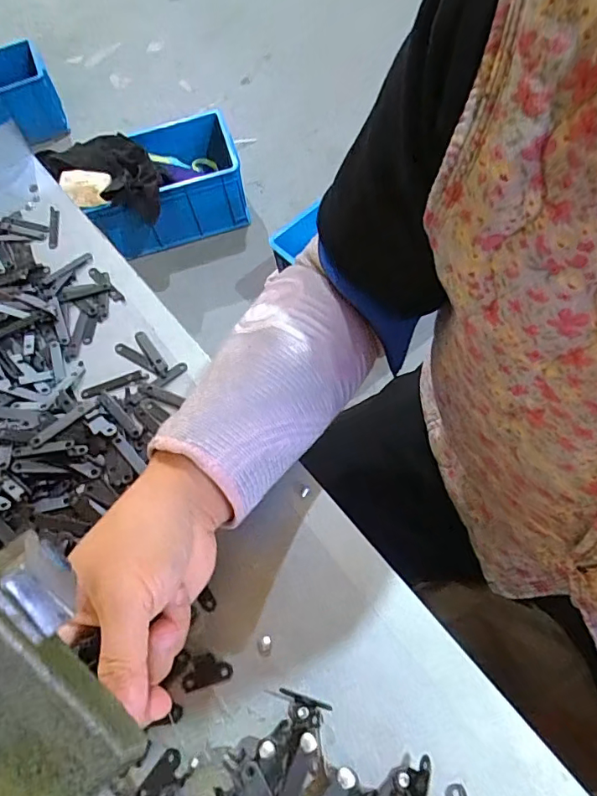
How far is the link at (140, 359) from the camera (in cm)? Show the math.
Edge pixels: (114, 348), (160, 374)
Actual size: about 4.2 cm
Size in pixels = sqrt((160 - 114)^2 + (374 - 348)^2) = 53 px
Focal length: about 510 px
Depth = focal length * actual size / size in pixels = 510 * 4.2 / 53 = 40.4 cm
